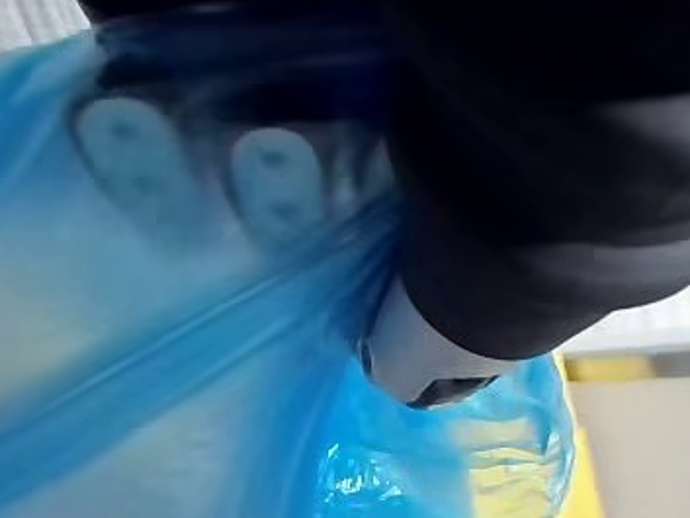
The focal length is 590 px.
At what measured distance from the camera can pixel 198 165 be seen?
0.140 m

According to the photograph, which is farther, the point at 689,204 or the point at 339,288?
the point at 339,288

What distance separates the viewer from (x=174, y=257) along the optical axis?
154 millimetres

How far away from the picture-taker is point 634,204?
0.226ft

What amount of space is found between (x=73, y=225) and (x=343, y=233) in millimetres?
71

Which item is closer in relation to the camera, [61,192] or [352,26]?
[352,26]

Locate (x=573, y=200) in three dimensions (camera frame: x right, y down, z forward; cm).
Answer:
(2.9, -0.7, 7.2)

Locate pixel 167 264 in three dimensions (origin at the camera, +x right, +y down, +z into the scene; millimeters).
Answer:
(-44, 2, 155)

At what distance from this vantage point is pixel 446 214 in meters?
0.083

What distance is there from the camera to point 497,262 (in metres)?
0.087

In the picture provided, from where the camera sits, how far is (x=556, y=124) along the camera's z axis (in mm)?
64

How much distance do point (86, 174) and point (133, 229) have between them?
1.6 centimetres

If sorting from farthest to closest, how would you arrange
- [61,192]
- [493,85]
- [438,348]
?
[61,192] → [438,348] → [493,85]

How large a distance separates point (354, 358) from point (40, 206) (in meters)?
0.089

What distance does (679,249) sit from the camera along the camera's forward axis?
0.255 ft

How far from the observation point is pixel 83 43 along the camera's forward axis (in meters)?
0.136

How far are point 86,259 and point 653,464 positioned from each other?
0.785m

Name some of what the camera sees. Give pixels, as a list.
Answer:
- bag [77, 448]
